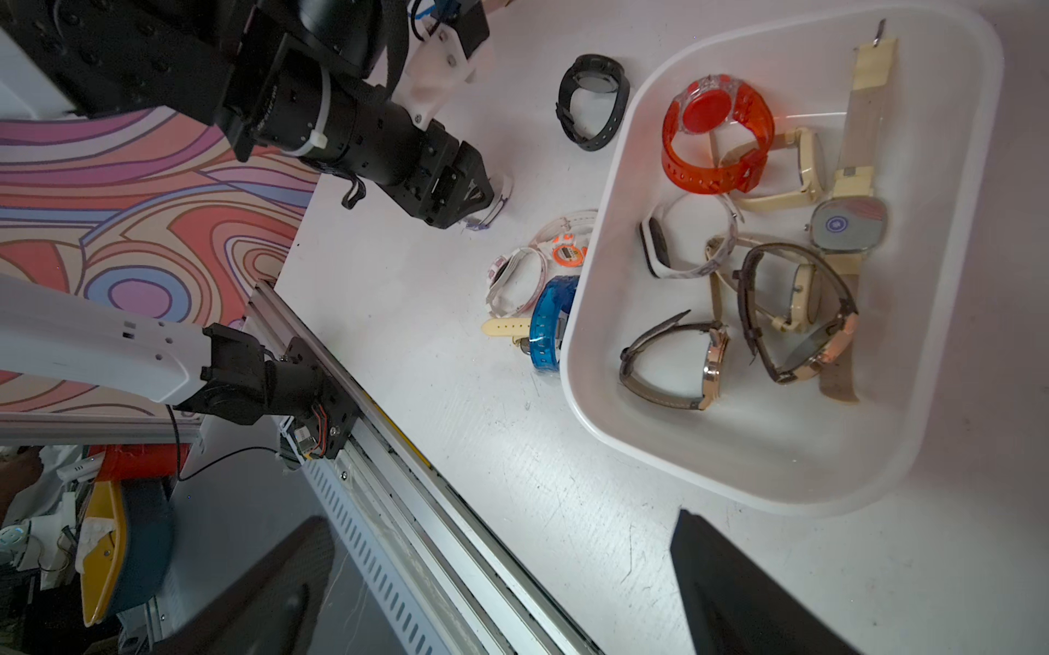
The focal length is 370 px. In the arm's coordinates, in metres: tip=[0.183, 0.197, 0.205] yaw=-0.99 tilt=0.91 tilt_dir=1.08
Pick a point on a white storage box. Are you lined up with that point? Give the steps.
White storage box: pixel (795, 453)
Going straight down, the gripper lands at: (660, 483)
Gap right in the image: about 0.078 m
Gap up in the image: about 0.019 m
Image right, in the arm's axes = (cos(yaw), sin(yaw)) = (cos(-0.99), sin(-0.99)) = (0.549, -0.836)
Image up, in the arm's axes = (-sin(yaw), cos(yaw)) = (0.836, 0.549)
Move = gap right * image right + gap up * image up = 0.078 * (0.549, -0.836) + 0.019 * (0.836, 0.549) = (0.059, -0.055) m
New position = tip + move = (0.183, 0.197) + (0.059, -0.055) = (0.242, 0.142) m
Distance to move = sqrt(0.059^2 + (-0.055)^2) = 0.081 m
Lined up (within 0.02 m)? 0.081 >= 0.02, so no
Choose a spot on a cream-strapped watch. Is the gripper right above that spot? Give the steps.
Cream-strapped watch: pixel (803, 140)
Going straight down, the gripper lands at: (660, 483)
Gap right in the image: about 0.111 m
Gap up in the image: about 0.191 m
Image right, in the arm's axes = (cos(yaw), sin(yaw)) = (cos(-0.99), sin(-0.99)) = (0.549, -0.836)
Image up, in the arm's axes = (-sin(yaw), cos(yaw)) = (0.836, 0.549)
Move = gap right * image right + gap up * image up = 0.111 * (0.549, -0.836) + 0.191 * (0.836, 0.549) = (0.221, 0.012) m
New position = tip + move = (0.183, 0.197) + (0.221, 0.012) = (0.404, 0.209) m
Distance to move = sqrt(0.221^2 + 0.012^2) = 0.221 m
Lined up (within 0.02 m)? 0.221 >= 0.02, so no
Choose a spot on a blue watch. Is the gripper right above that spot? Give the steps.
Blue watch: pixel (559, 292)
Going straight down, the gripper lands at: (660, 483)
Gap right in the image: about -0.047 m
Gap up in the image: about 0.123 m
Image right, in the arm's axes = (cos(yaw), sin(yaw)) = (cos(-0.99), sin(-0.99)) = (0.549, -0.836)
Image up, in the arm's axes = (-sin(yaw), cos(yaw)) = (0.836, 0.549)
Move = gap right * image right + gap up * image up = -0.047 * (0.549, -0.836) + 0.123 * (0.836, 0.549) = (0.077, 0.107) m
New position = tip + move = (0.183, 0.197) + (0.077, 0.107) = (0.260, 0.304) m
Distance to move = sqrt(0.077^2 + 0.107^2) = 0.132 m
Lined up (within 0.02 m)? 0.132 >= 0.02, so no
